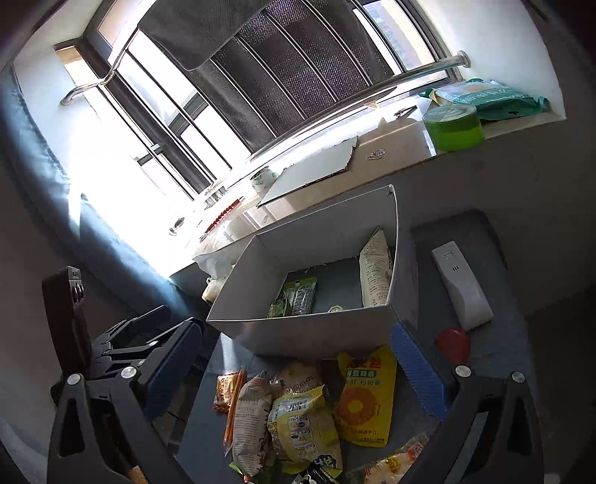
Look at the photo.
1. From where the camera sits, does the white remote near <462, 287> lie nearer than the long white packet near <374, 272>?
Yes.
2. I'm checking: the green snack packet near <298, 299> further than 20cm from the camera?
Yes.
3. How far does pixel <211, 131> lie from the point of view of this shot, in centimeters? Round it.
77cm.
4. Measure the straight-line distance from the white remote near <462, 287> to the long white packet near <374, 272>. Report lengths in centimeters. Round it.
12cm.
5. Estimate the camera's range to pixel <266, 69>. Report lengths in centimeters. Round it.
57cm.
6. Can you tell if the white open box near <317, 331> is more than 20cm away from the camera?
Yes.
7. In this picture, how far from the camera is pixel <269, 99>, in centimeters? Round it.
65cm.
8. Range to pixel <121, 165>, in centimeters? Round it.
67cm.
